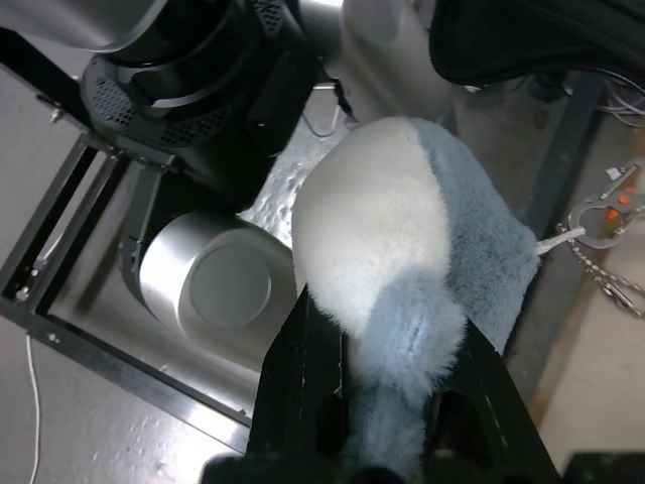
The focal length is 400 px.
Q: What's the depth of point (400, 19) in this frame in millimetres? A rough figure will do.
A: 302 mm.
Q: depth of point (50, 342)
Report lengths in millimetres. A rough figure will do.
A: 773 mm.
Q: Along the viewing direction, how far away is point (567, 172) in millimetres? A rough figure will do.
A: 877 mm.
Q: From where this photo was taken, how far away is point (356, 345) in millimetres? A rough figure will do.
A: 67 mm.
